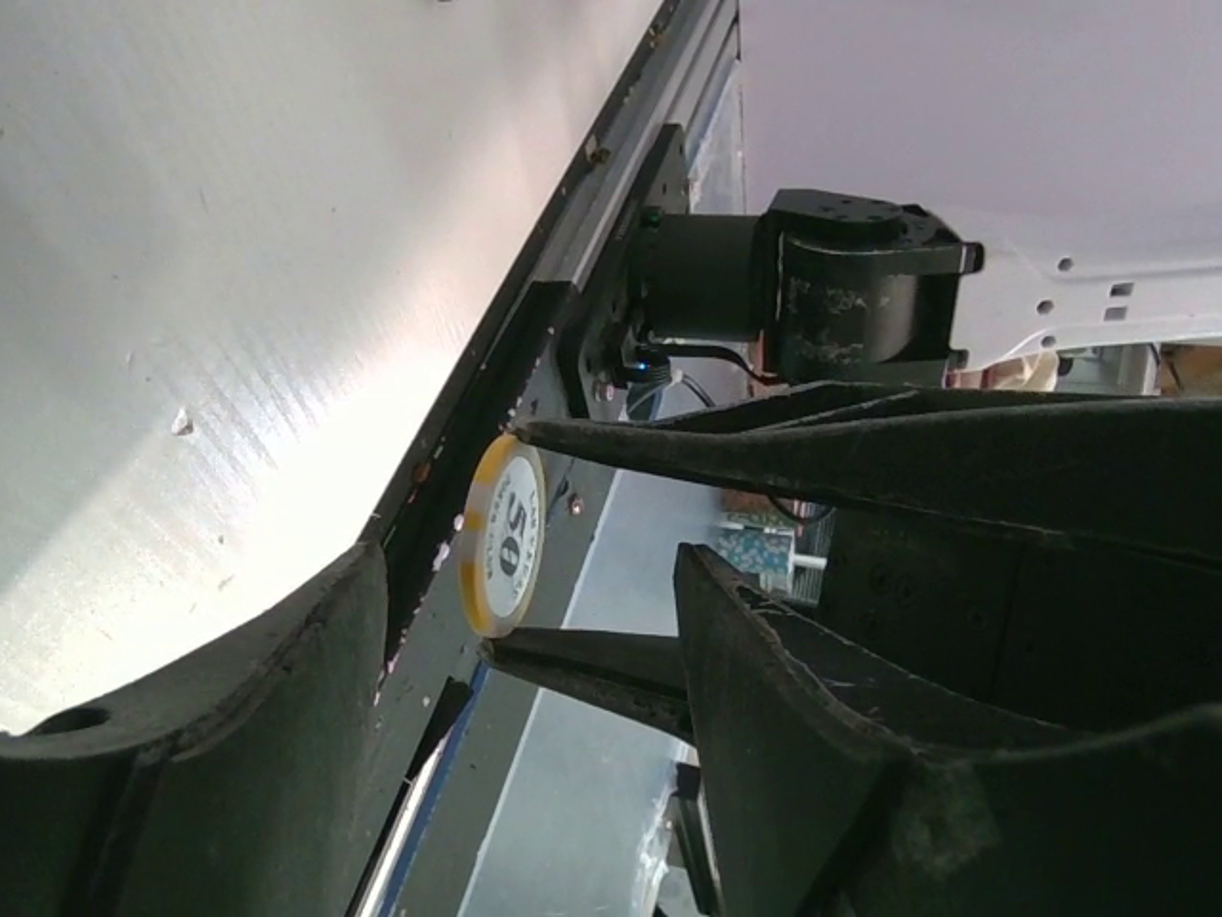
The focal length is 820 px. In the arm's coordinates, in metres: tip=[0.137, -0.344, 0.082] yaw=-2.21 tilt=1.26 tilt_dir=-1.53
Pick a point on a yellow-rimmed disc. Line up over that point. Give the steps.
Yellow-rimmed disc: at (506, 537)
Where the gripper would land: (530, 559)
Error right in the picture ≈ 0.005 m (measured parallel to the ground, though from here the point appears left of the landing spot)
Error up in the picture ≈ 0.001 m
Picture right, in the arm's axes = (cos(yaw), sin(yaw)) = (cos(-2.21), sin(-2.21)) = (-0.597, -0.803)
Picture up, in the arm's axes = (-sin(yaw), cos(yaw)) = (0.803, -0.597)
Move = error right × picture right + error up × picture up = 0.005 × (-0.597, -0.803) + 0.001 × (0.803, -0.597) = (-0.002, -0.005) m
Goal = tip + move = (0.137, -0.344) + (-0.002, -0.005) = (0.135, -0.349) m
Distance to move = √((-0.002)² + (-0.005)²) = 0.005 m
Lined up before moving (within 0.02 m)? 0.005 < 0.02, so yes
